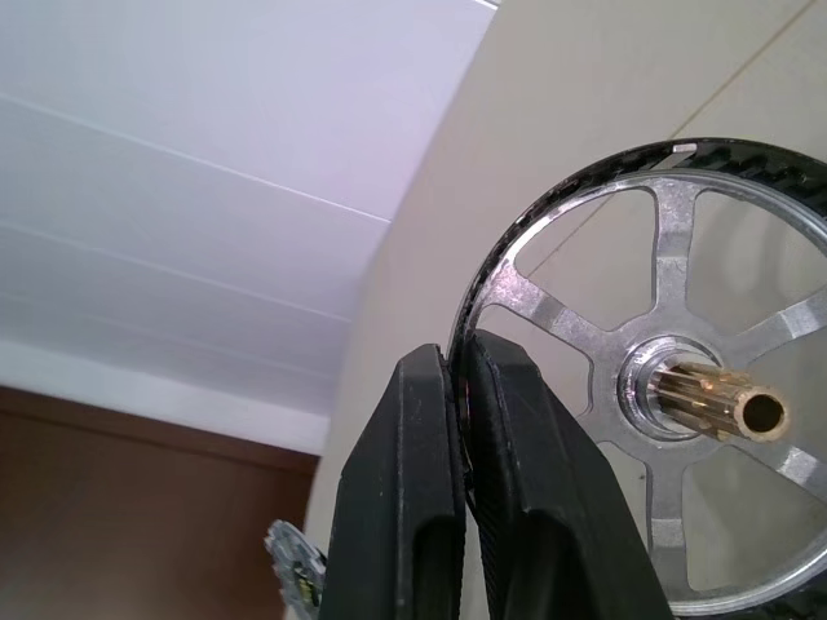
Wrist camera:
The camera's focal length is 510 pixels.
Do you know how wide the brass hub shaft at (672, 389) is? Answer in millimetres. 11
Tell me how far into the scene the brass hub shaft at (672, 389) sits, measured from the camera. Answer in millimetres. 86
